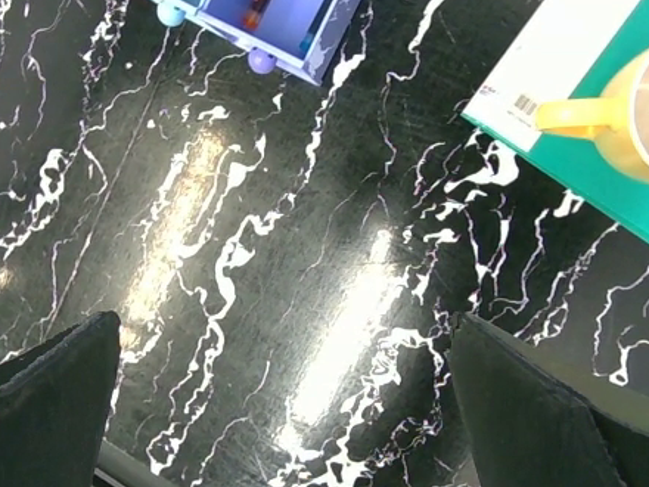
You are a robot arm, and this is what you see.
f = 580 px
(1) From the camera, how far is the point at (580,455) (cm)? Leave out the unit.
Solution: 8.5
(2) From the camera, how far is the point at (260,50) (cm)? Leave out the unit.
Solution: 37.3
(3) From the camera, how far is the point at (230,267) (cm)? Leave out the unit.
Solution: 44.2
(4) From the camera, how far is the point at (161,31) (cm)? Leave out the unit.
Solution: 43.4
